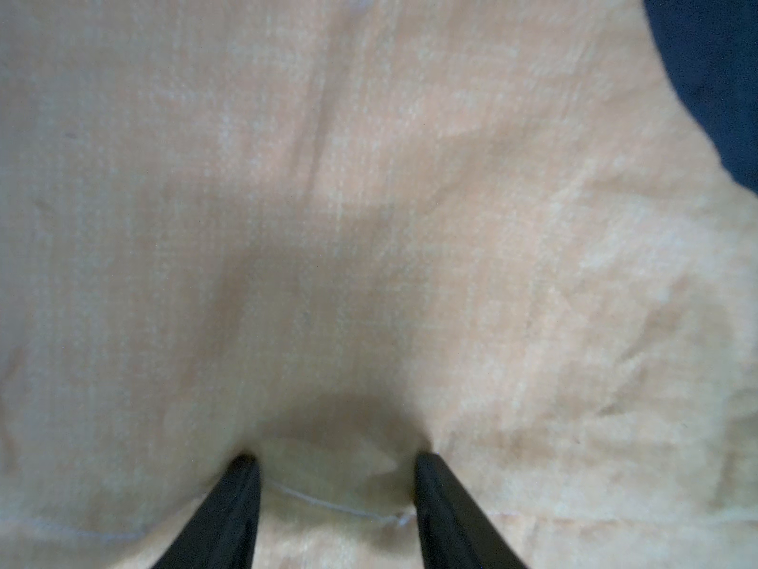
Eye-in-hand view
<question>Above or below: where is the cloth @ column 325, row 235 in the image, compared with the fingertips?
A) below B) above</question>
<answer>B</answer>
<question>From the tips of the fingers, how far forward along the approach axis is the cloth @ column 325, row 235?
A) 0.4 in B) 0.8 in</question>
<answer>B</answer>
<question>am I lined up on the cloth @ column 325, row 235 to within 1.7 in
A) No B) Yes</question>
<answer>A</answer>
